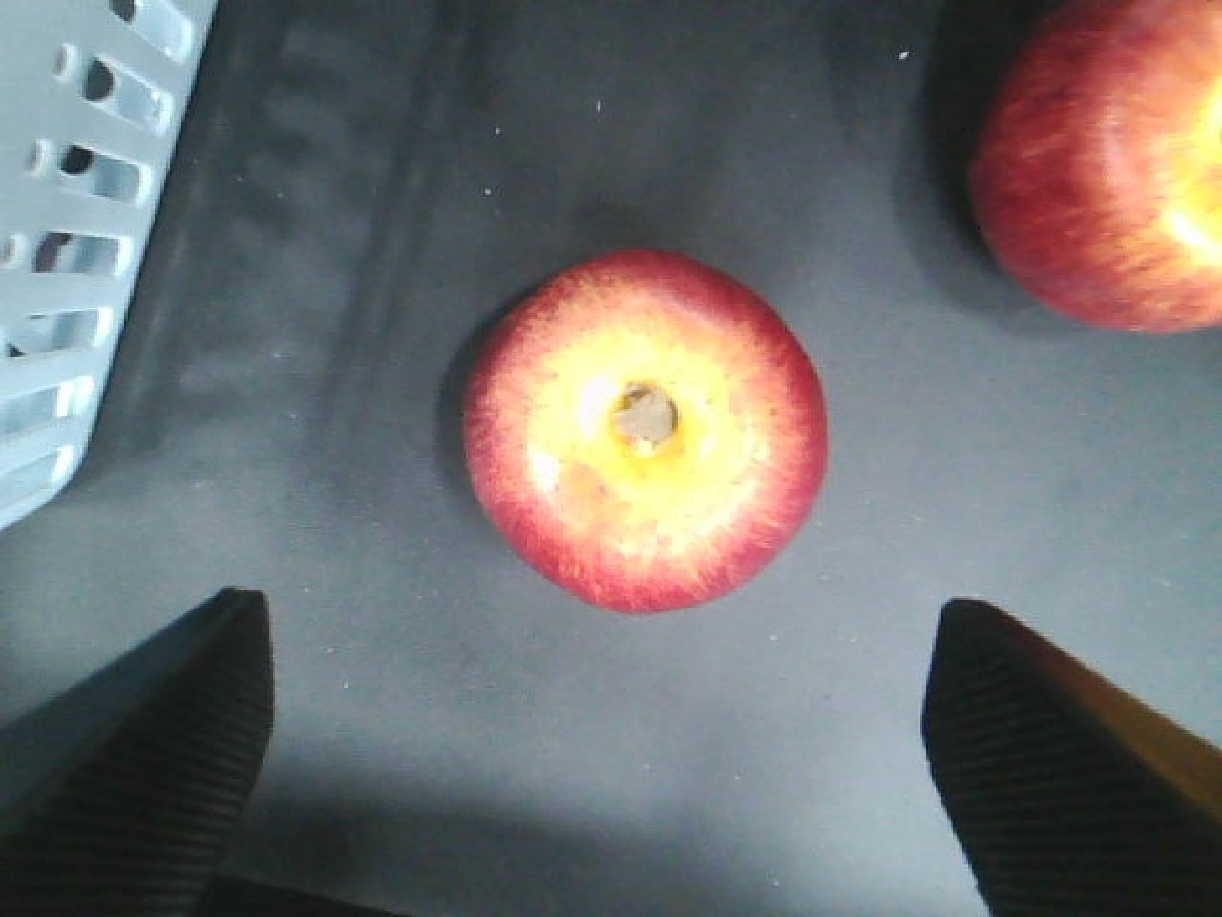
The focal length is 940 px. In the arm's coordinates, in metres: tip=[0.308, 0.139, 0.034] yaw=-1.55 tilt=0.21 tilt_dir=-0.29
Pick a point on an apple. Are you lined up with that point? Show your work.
Apple: at (646, 421)
Going straight down, the gripper lands at: (590, 520)
Gap right in the image ≈ 0.011 m
Gap up in the image ≈ 0.020 m
Image right, in the arm's axes = (cos(yaw), sin(yaw)) = (cos(-1.55), sin(-1.55)) = (0.021, -1.000)
Image up, in the arm's axes = (-sin(yaw), cos(yaw)) = (1.000, 0.021)
Move = gap right × image right + gap up × image up = 0.011 × (0.021, -1.000) + 0.020 × (1.000, 0.021) = (0.020, -0.011) m
Target = tip + move = (0.308, 0.139) + (0.020, -0.011) = (0.328, 0.128) m
Distance to move = √(0.020² + (-0.011)²) = 0.023 m
Lined up (within 0.02 m)? 0.023 ≥ 0.02, so no
